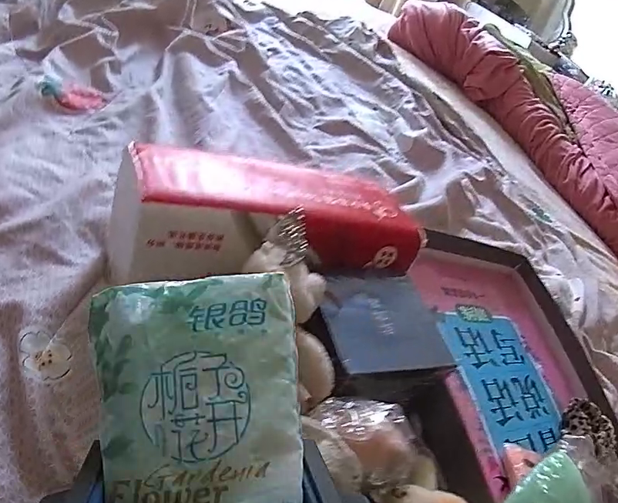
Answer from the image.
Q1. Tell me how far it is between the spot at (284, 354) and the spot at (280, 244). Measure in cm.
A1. That's roughly 12.1 centimetres.

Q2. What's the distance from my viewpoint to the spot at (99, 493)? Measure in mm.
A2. It's about 82 millimetres away.

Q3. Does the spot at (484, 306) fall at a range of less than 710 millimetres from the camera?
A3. Yes.

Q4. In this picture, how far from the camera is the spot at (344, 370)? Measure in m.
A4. The depth is 0.217 metres.

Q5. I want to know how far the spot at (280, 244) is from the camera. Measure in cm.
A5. The camera is 22.3 centimetres from the spot at (280, 244).

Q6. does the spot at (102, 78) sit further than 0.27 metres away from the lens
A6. Yes.

